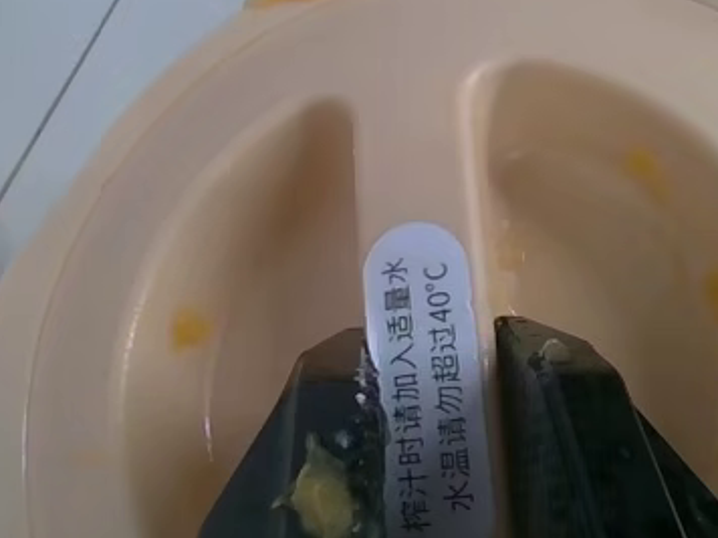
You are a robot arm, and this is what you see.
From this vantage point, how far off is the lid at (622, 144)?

11.0 centimetres.

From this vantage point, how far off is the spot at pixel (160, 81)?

12.2 centimetres.

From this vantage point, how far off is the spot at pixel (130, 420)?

10.3 centimetres.

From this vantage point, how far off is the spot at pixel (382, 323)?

9.3 centimetres.

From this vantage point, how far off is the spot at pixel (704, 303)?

10.7 centimetres.

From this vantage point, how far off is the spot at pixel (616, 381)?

7.7 centimetres.

